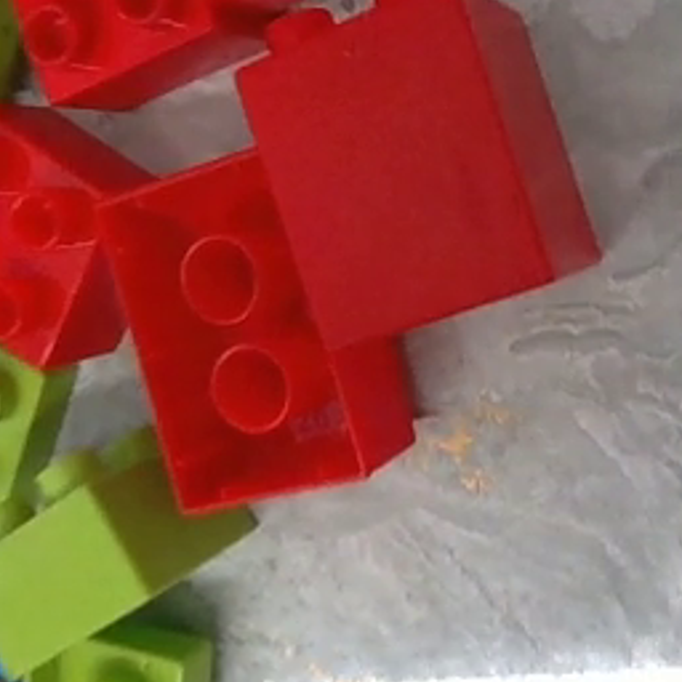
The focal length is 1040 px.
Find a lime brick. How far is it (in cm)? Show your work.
Position in the image: (113, 566)
Opposite edges: (51, 468), (138, 608)
Size in pixels = sqrt((138 - 51)^2 + (608 - 468)^2) = 165 px
Real size: about 2.5 cm
Distance = focal length * real size / size in pixels = 1040 * 2.5 / 165 = 15.8 cm
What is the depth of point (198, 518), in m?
0.162
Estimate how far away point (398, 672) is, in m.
0.172
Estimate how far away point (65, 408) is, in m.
0.184
